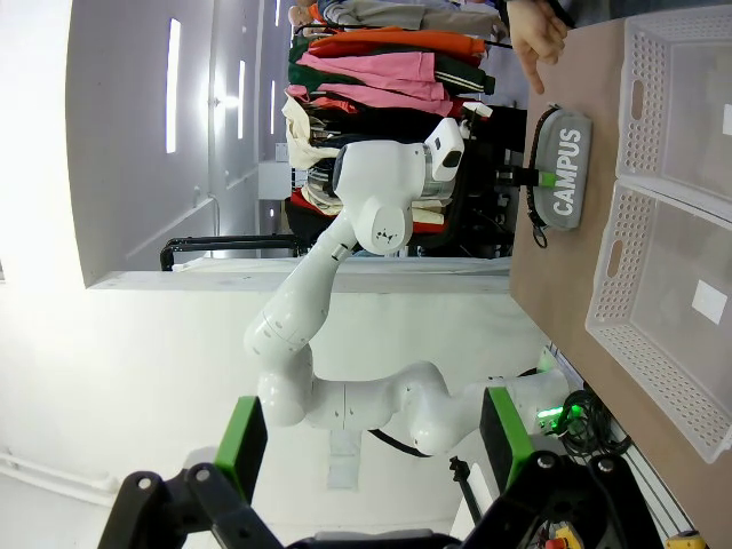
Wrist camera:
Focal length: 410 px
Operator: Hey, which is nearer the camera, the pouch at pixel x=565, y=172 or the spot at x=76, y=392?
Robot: The pouch at pixel x=565, y=172
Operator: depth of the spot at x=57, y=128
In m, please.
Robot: 1.529 metres
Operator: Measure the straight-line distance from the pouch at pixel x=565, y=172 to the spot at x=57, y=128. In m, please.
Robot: 2.130 metres
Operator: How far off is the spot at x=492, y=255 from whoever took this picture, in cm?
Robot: 264.5 centimetres
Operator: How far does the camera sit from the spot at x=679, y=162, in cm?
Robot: 40.1 centimetres
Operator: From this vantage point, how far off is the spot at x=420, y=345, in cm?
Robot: 195.6 centimetres
